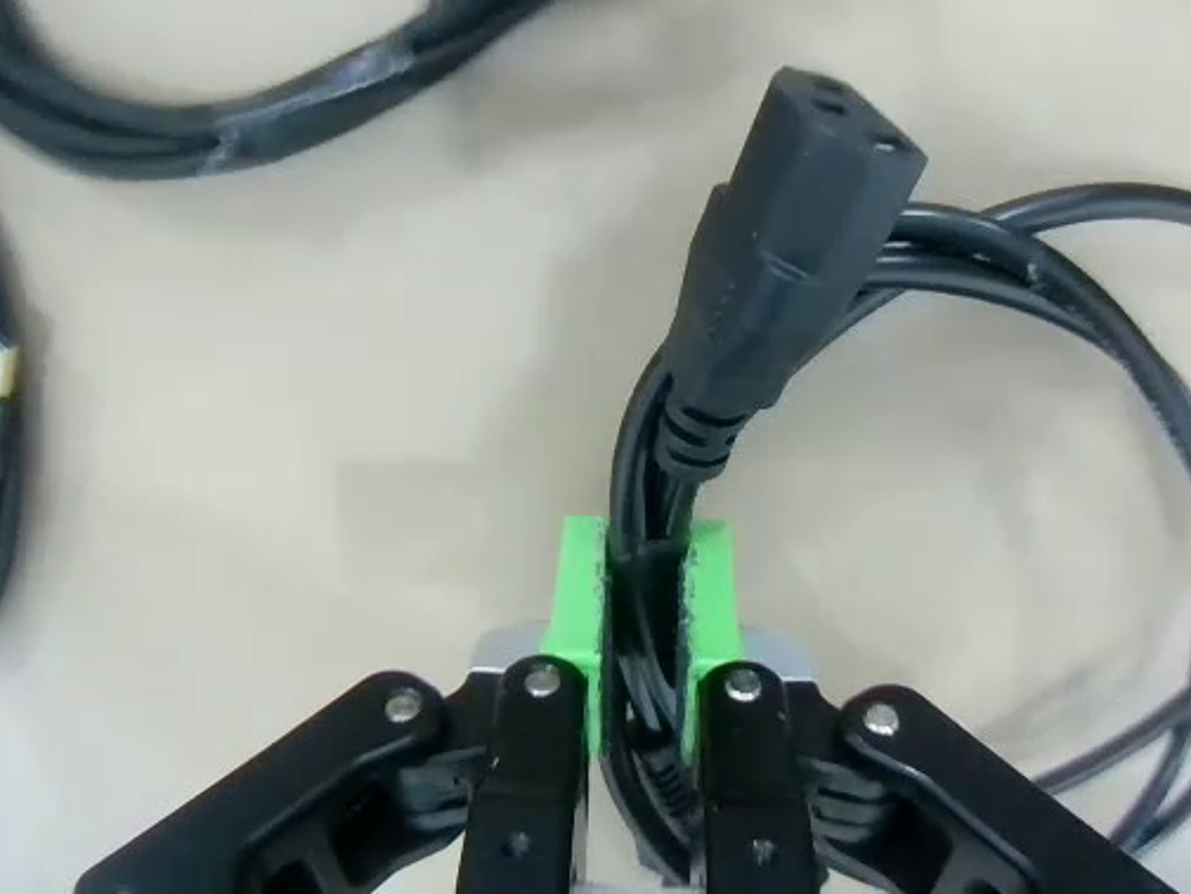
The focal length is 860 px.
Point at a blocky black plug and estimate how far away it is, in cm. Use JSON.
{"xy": [792, 232], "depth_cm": 9.6}
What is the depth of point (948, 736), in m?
0.089
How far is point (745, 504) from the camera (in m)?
0.166
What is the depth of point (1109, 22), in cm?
14.3
